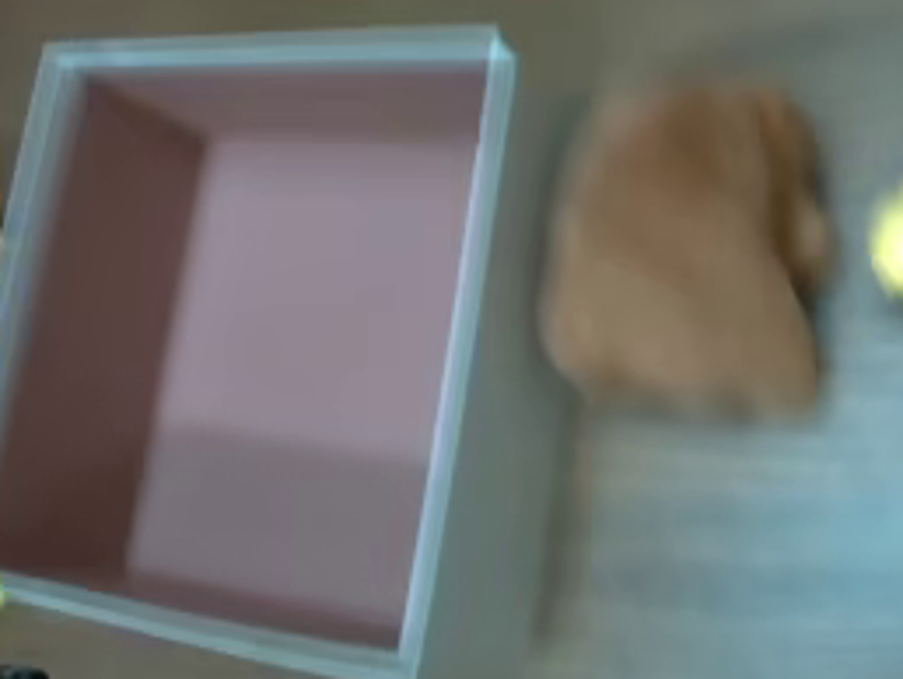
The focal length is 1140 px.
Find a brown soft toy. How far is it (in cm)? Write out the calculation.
Location: (687, 260)
Opposite edges: (673, 407), (707, 86)
Apparent span = sqrt((707 - 673)^2 + (407 - 86)^2) = 323 px
Actual span: about 9.8 cm
Depth = focal length * actual span / apparent span = 1140 * 9.8 / 323 = 34.6 cm
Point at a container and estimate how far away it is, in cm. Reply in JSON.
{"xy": [253, 470], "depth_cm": 45.6}
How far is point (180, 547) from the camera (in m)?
0.462
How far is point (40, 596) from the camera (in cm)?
37.6
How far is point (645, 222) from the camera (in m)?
0.328
